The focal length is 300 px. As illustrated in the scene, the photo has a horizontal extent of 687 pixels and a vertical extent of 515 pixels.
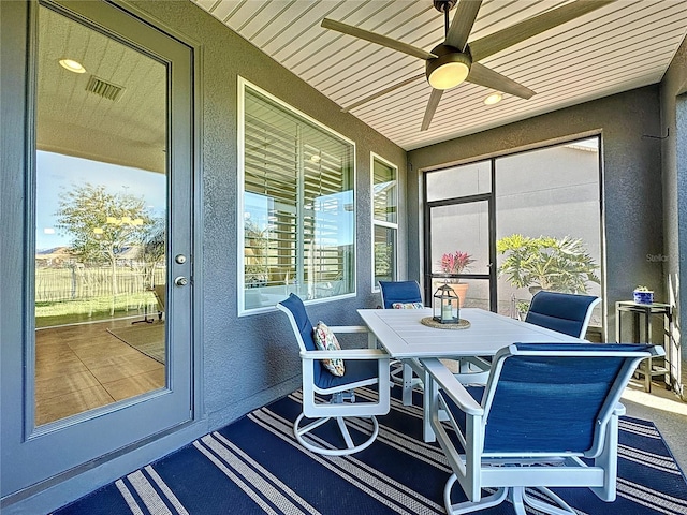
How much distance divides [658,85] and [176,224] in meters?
4.67

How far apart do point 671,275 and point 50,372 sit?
188 inches

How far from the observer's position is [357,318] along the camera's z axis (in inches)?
147

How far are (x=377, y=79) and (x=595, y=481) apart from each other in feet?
10.7

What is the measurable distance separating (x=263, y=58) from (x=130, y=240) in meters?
1.87

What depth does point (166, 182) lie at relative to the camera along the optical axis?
1.96 metres

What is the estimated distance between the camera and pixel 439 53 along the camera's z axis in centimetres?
192

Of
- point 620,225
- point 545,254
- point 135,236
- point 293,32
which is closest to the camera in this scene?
point 135,236

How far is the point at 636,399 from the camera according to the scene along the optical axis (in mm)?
2594

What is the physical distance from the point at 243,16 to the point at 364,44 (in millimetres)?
946

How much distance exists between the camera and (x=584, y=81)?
9.82 feet

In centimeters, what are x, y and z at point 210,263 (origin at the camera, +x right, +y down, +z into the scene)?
(-95, 4, 215)

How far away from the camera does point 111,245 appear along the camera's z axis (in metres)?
1.80

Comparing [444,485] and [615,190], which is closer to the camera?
[444,485]

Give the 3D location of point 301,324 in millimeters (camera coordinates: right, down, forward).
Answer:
(-271, 428, 1914)

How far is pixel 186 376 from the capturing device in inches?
79.0

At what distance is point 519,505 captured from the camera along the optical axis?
1348mm

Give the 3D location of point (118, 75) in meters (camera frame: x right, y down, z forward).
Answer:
(-1.37, -1.11, 1.82)

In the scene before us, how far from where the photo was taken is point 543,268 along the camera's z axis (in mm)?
4043

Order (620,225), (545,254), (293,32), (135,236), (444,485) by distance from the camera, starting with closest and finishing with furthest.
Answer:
(444,485) < (135,236) < (293,32) < (620,225) < (545,254)

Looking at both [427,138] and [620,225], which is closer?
[620,225]

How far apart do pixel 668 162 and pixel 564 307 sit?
6.81ft
